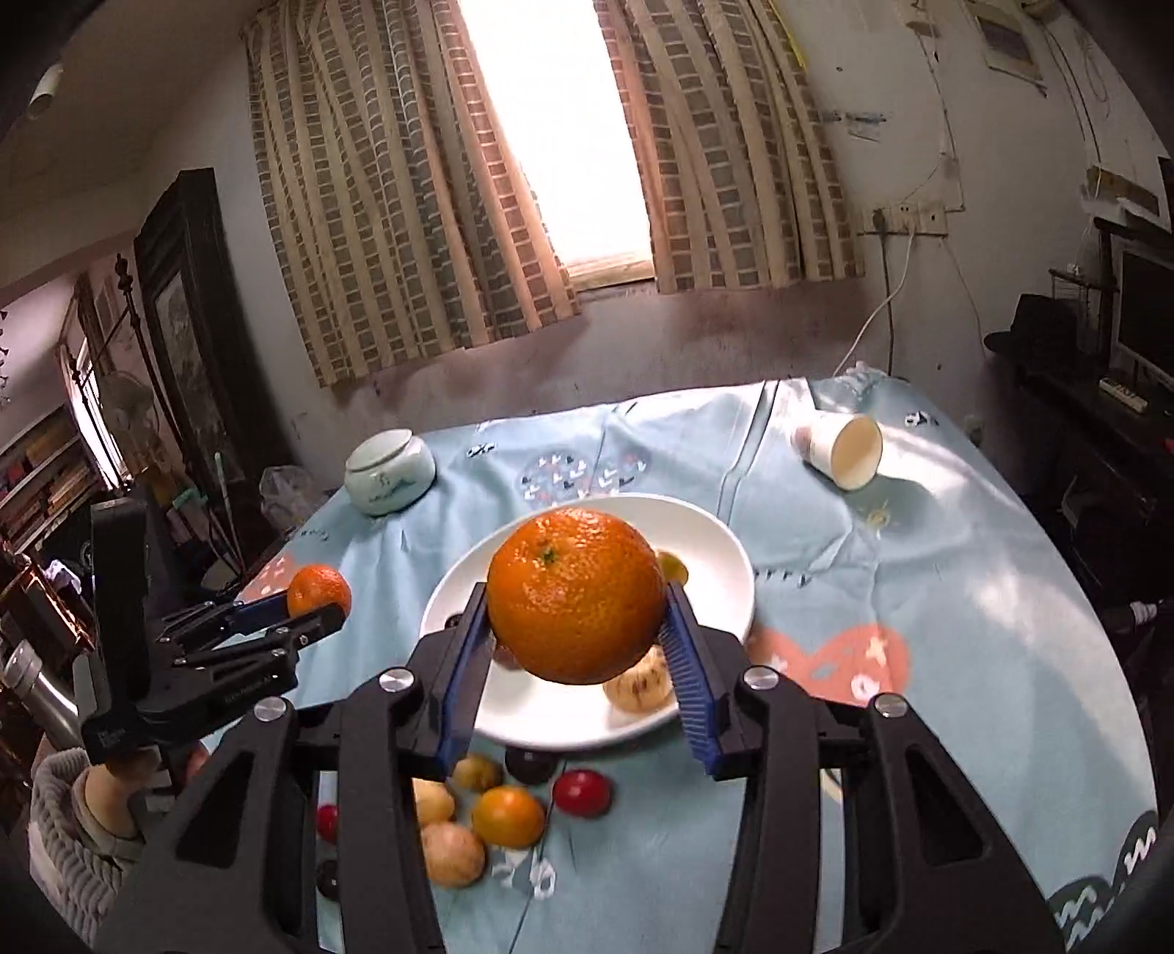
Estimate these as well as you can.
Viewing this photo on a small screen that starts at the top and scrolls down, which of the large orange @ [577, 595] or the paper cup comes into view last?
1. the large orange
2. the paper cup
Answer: 1.
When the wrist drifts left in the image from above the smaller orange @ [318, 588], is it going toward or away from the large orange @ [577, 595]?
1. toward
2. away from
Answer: 2.
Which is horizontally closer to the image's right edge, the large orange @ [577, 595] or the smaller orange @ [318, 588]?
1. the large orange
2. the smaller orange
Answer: 1.
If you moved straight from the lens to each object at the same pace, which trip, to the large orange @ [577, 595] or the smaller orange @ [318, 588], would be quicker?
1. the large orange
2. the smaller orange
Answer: 1.
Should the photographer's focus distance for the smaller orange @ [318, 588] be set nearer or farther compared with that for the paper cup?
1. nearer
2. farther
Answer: 1.
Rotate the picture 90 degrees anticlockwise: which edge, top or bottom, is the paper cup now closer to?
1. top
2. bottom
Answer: 1.
